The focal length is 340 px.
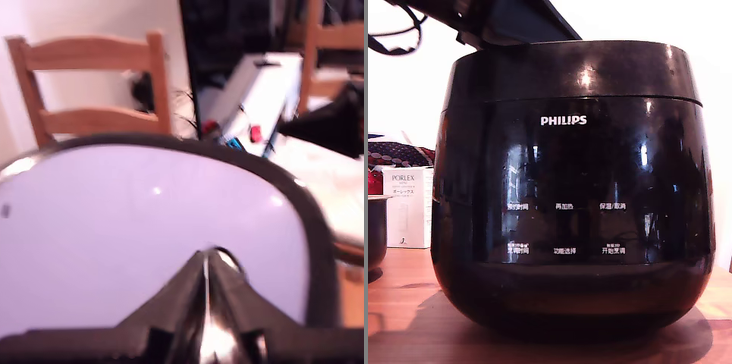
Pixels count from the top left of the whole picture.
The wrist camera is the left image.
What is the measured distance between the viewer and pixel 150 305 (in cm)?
9.1

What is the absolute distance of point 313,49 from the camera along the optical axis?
912mm

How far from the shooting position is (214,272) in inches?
4.33

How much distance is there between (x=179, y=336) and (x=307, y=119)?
319mm

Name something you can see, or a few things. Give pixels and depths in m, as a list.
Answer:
- cluttered table (356, 183): 0.820 m

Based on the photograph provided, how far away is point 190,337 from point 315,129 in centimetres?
30.6

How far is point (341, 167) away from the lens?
877 mm

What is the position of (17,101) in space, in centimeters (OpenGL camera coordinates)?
(-37.5, 18.4, -79.6)

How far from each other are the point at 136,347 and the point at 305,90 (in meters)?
1.04

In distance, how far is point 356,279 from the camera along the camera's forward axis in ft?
1.23

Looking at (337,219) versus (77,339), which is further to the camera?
(337,219)

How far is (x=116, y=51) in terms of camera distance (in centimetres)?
65.9

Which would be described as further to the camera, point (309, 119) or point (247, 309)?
point (309, 119)

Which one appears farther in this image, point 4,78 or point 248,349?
point 4,78

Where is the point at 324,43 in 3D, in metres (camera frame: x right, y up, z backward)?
(0.367, 0.360, -0.879)

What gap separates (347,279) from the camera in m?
0.38

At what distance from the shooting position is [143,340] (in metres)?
0.06

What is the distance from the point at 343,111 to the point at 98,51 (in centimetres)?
50.3
